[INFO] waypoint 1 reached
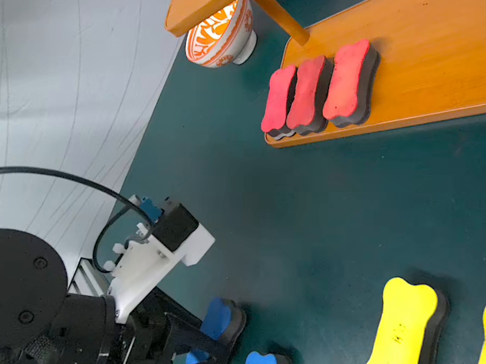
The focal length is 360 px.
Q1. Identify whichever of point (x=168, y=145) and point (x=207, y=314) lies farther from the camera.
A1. Point (x=168, y=145)

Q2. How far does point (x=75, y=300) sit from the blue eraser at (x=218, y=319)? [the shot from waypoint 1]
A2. 12.5 centimetres

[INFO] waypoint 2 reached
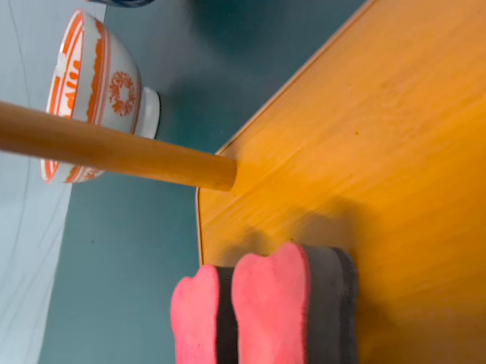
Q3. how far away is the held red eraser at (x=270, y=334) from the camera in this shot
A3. 9.3 centimetres

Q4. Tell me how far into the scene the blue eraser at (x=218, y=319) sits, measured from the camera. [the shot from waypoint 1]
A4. 33.9 centimetres

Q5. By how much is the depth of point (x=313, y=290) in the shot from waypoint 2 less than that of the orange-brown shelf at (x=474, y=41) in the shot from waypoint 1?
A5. 15.8 centimetres

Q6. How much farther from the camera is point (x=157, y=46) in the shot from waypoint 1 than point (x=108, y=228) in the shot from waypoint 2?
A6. 40.7 centimetres

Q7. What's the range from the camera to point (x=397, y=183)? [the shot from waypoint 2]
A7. 10.1 centimetres

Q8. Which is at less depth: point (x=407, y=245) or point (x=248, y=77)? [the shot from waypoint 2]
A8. Point (x=407, y=245)

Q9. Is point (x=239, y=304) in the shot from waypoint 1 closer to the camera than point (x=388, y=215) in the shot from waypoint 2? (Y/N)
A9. N

